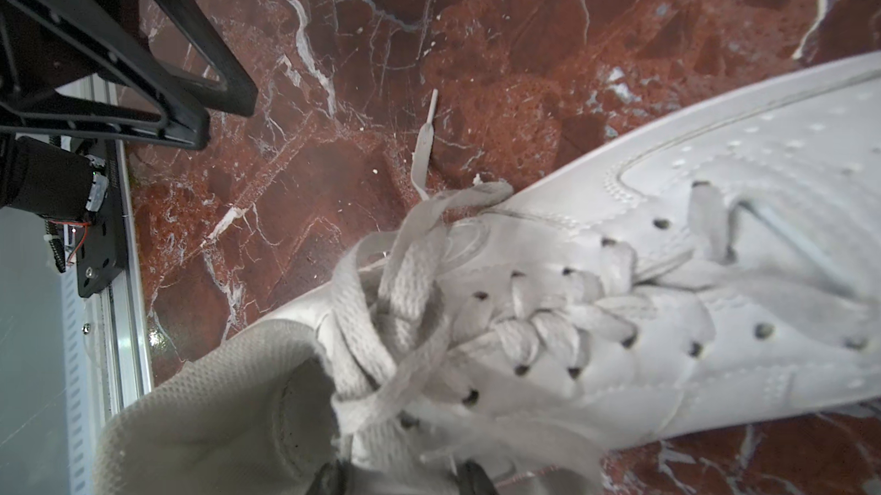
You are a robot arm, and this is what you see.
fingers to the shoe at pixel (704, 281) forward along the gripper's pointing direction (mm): 11
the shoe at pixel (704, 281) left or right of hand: right
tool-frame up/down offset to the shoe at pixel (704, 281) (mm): 47 up
